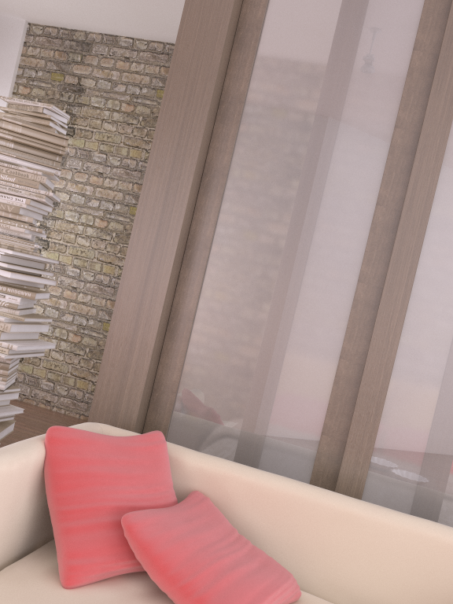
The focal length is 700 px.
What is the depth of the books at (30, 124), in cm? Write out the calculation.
Endpoints: (2, 115), (65, 134)
Real span ≈ 35.2 cm
Span in the image = √((65 − 2)² + (134 − 115)²) = 66 px
Distance = focal length × real span ÷ span in the image = 700 × 35.2 ÷ 66 = 373.3 cm
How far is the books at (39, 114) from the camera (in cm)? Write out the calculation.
Endpoints: (8, 103), (67, 121)
Real span ≈ 33.1 cm
Span in the image = √((67 − 8)² + (121 − 103)²) = 62 px
Distance = focal length × real span ÷ span in the image = 700 × 33.1 ÷ 62 = 373.7 cm
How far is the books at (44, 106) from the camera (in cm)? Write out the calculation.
Endpoints: (1, 97), (69, 116)
Real span ≈ 37.7 cm
Span in the image = √((69 − 1)² + (116 − 97)²) = 71 px
Distance = focal length × real span ÷ span in the image = 700 × 37.7 ÷ 71 = 371.7 cm
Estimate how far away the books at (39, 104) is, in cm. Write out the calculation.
Endpoints: (0, 97), (69, 115)
Real span ≈ 37.6 cm
Span in the image = √((69 − 0)² + (115 − 97)²) = 71 px
Distance = focal length × real span ÷ span in the image = 700 × 37.6 ÷ 71 = 370.7 cm
